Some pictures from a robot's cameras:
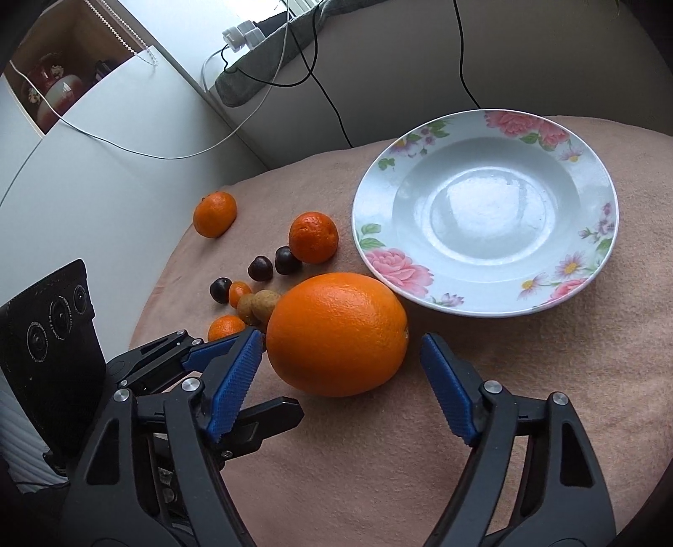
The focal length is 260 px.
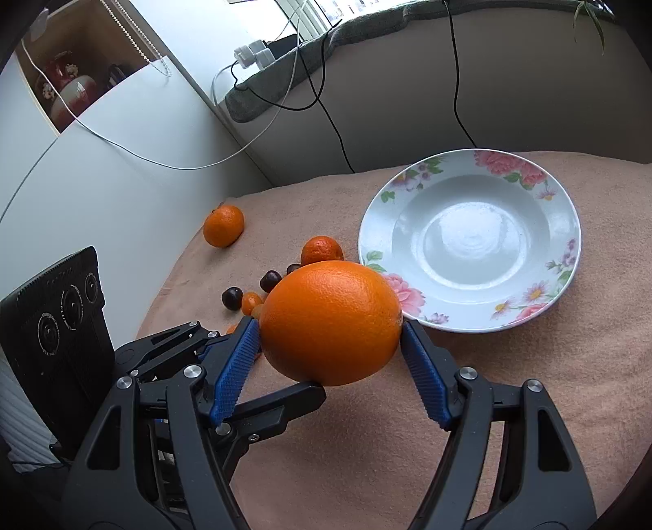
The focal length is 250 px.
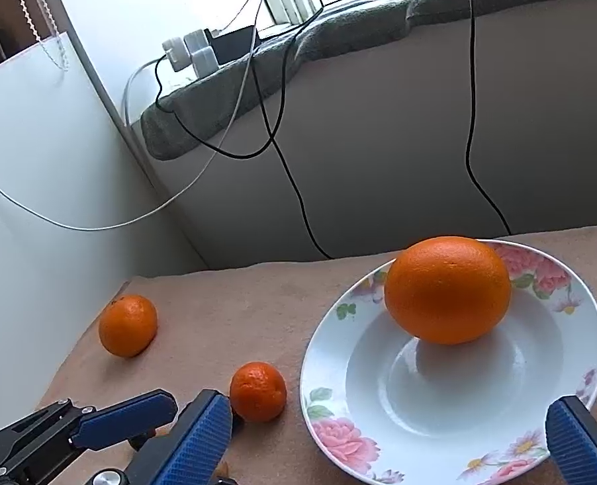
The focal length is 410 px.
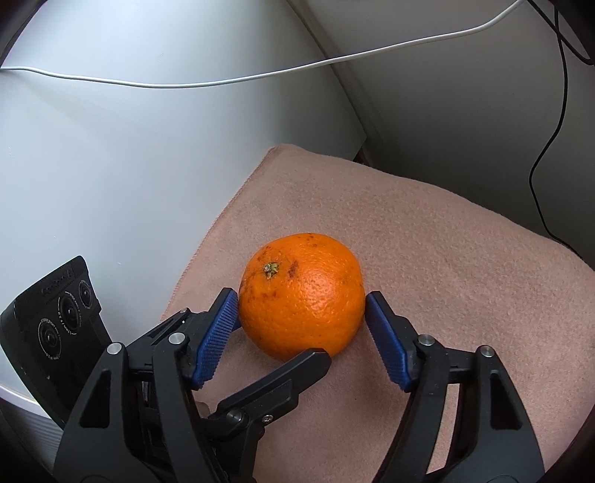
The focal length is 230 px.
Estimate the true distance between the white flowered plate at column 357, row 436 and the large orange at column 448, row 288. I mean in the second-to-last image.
Looks like 10 cm.
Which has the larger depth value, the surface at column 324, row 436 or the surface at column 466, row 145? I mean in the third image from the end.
It's the surface at column 466, row 145.
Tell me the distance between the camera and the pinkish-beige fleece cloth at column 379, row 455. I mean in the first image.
Somewhere near 11 cm.
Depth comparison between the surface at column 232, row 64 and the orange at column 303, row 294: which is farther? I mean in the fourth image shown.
It's the surface at column 232, row 64.
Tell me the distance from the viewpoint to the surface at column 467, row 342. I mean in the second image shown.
Its depth is about 14 cm.
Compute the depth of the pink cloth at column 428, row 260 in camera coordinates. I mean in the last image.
It's 12 cm away.
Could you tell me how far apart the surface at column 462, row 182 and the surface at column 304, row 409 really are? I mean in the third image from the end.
Approximately 22 cm.
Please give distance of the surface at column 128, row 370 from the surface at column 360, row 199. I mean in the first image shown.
Around 20 cm.
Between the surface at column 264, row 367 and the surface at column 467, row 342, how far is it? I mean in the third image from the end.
Close to 17 cm.
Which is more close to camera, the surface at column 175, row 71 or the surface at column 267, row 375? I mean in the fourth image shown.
Should be the surface at column 267, row 375.
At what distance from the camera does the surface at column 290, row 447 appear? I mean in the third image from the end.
It's about 15 cm away.
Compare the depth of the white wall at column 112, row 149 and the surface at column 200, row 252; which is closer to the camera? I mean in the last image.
The white wall at column 112, row 149, I think.
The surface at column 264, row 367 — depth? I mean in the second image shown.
That's 21 cm.
